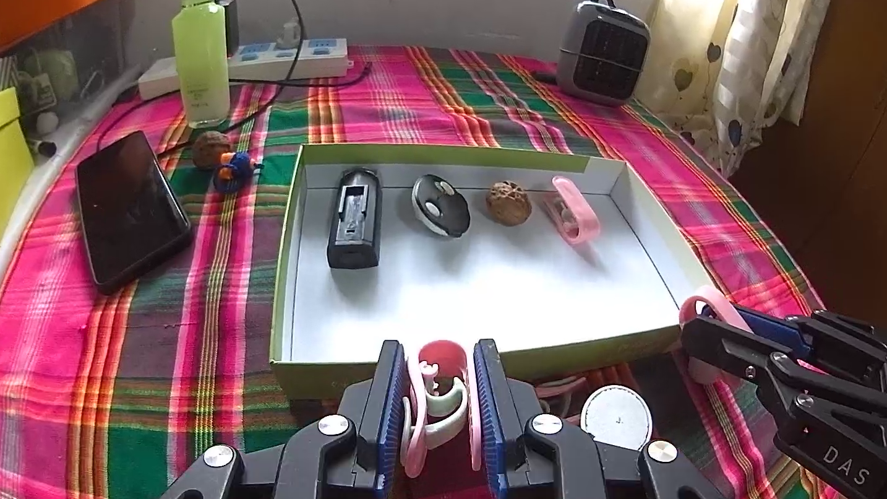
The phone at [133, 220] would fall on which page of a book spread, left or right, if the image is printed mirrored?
right
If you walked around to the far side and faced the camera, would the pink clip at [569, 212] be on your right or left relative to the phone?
left
